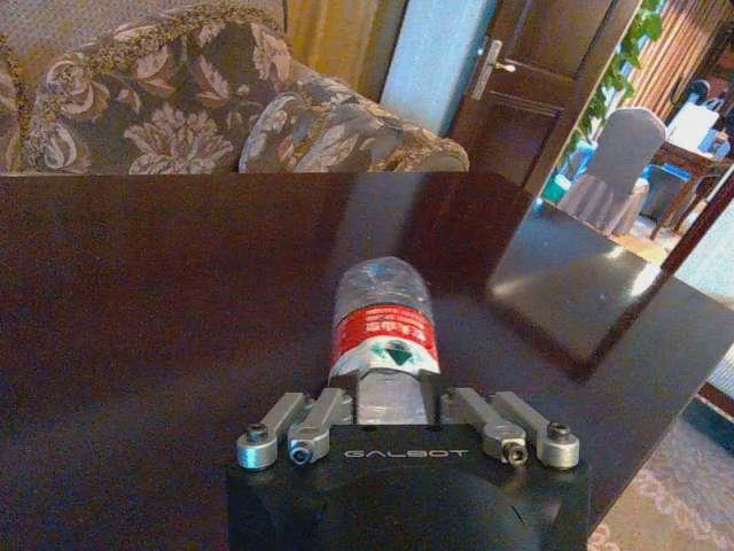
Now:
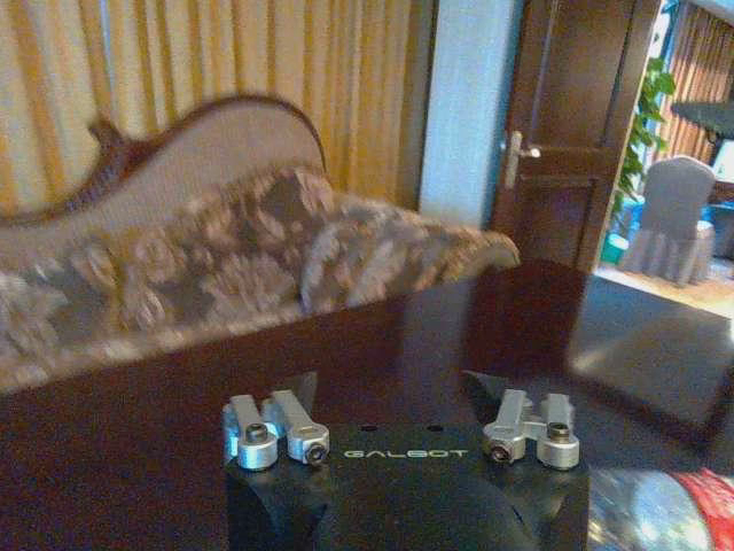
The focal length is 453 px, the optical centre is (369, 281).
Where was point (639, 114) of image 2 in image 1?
[619, 54]
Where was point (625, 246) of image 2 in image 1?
[567, 187]
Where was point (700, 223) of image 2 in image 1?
[639, 180]
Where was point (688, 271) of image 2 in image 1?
[615, 223]
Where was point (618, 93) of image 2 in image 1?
[606, 25]
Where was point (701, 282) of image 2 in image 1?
[623, 236]
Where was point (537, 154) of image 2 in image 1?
[512, 69]
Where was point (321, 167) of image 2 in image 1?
[281, 24]
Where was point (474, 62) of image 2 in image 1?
out of view
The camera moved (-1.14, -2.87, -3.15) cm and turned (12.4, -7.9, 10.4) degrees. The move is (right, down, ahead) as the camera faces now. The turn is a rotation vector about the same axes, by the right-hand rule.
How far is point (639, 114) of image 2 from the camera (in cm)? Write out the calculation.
Same point in image 1: (619, 54)
Lens distortion: small
With the camera's turn undone = (619, 54) rotated by (-12.4, 7.9, -10.4) degrees = (641, 108)
Parallax in y = 108 - 114 = -6 px, too small to triangulate
Depth by eye ≈ 291.7 cm
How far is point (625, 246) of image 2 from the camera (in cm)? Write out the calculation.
Same point in image 1: (567, 187)
Lens distortion: small
With the camera's turn undone = (567, 187) rotated by (-12.4, 7.9, -10.4) degrees = (626, 242)
Parallax in y = 242 - 246 = -4 px, too small to triangulate
Depth by eye ≈ 352.8 cm
